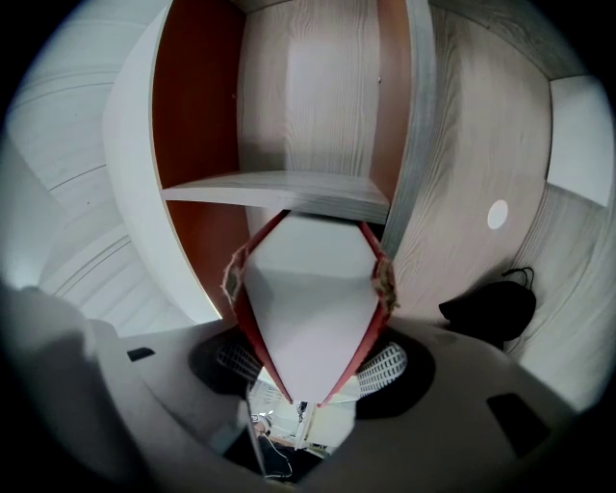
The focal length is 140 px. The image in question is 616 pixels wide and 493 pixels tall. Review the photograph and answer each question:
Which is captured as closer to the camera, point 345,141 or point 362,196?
point 362,196

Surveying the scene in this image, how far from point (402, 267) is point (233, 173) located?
0.307 m

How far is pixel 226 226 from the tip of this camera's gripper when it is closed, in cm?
18.8

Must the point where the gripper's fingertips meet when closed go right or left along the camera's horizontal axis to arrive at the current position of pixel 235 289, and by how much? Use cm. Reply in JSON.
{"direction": "left", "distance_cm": 2.4}

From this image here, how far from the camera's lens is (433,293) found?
23.8cm

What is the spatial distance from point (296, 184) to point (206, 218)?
15.5 centimetres

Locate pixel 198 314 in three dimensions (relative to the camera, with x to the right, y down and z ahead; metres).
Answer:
(-0.867, 0.559, 0.893)

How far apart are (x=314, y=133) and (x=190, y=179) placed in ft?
0.549

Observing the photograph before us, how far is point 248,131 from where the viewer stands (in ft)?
0.596

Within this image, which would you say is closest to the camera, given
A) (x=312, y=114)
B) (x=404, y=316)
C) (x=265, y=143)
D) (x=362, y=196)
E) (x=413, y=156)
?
(x=413, y=156)

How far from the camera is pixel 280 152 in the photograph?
0.623ft

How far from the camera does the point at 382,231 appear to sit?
7.6 centimetres

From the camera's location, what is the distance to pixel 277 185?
9.4cm

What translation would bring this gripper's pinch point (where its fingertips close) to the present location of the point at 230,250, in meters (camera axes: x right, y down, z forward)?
(-0.134, -0.038, 0.130)

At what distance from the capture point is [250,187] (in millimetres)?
87

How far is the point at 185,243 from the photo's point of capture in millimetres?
150

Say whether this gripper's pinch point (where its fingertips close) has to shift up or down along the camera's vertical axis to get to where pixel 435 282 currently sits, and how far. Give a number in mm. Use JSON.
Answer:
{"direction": "down", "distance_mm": 25}

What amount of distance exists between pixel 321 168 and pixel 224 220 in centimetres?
16.8

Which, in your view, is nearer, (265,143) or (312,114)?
(312,114)

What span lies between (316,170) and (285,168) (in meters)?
0.047

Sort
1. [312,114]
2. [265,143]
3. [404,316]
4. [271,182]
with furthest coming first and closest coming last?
[404,316]
[265,143]
[312,114]
[271,182]

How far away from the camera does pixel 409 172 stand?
0.184 ft

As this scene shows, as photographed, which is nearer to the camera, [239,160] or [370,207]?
[370,207]

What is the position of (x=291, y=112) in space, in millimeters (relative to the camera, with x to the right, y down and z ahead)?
(-27, -176, 157)

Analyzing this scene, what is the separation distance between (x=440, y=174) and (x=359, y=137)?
12.0 centimetres

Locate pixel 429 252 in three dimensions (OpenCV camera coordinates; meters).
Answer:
(0.198, 0.017, 0.203)

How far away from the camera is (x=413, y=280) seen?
0.779 ft
